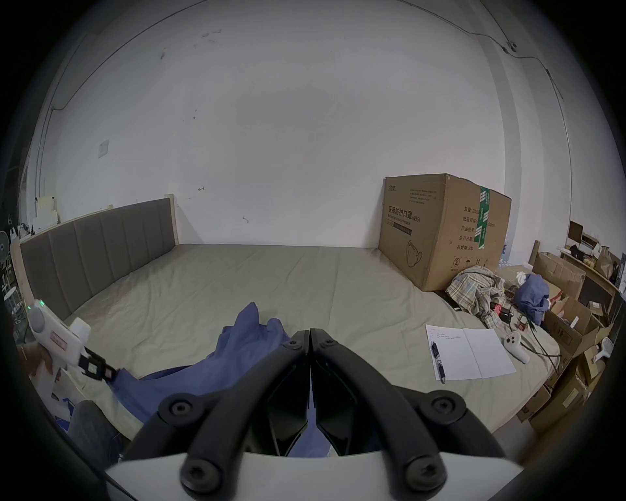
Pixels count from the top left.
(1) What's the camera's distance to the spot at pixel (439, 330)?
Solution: about 18.1 inches
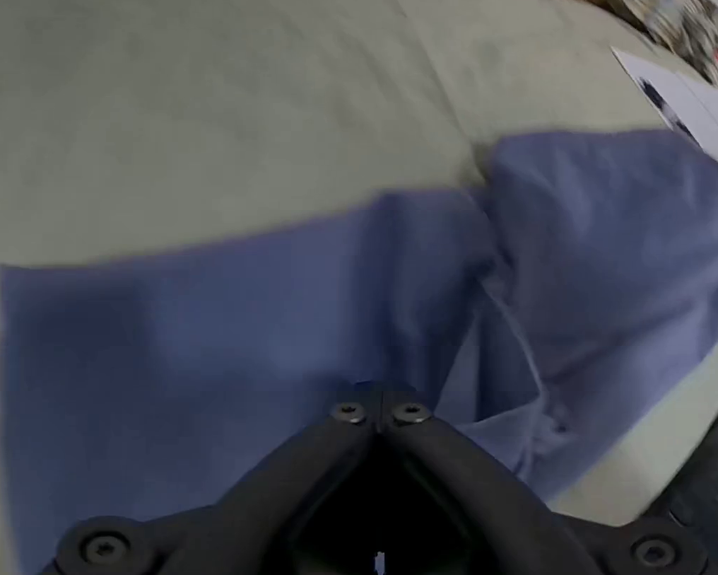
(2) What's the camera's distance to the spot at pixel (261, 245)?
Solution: about 7.7 inches
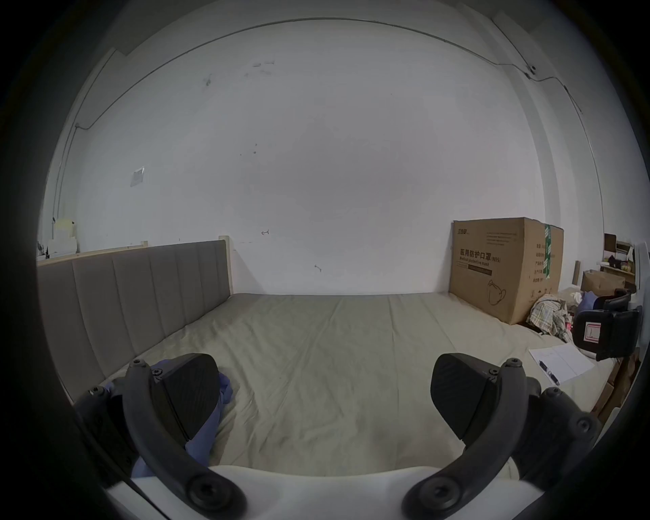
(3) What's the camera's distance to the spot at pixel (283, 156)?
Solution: about 43.3 inches
